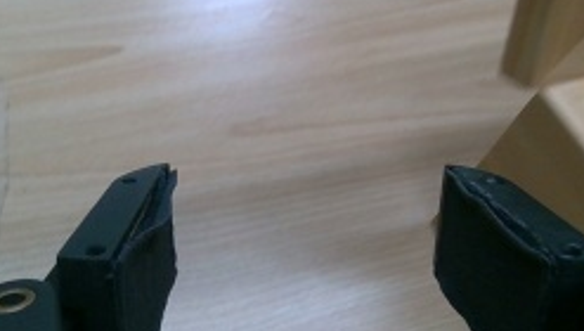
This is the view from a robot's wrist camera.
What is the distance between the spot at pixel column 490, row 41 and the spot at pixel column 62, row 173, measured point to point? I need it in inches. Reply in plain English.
A straight line from the spot at pixel column 490, row 41 to the spot at pixel column 62, row 173 would be 7.9 inches long.

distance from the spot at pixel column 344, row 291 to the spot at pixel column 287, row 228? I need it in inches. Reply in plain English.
The distance from the spot at pixel column 344, row 291 to the spot at pixel column 287, row 228 is 1.2 inches.

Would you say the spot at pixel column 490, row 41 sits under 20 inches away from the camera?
Yes.

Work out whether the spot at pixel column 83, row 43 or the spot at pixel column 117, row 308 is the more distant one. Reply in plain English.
Seen from the camera, of the spot at pixel column 83, row 43 and the spot at pixel column 117, row 308 the further one is the spot at pixel column 83, row 43.

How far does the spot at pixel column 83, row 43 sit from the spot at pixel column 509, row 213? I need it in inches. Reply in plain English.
Between the spot at pixel column 509, row 213 and the spot at pixel column 83, row 43, the distance is 7.6 inches.

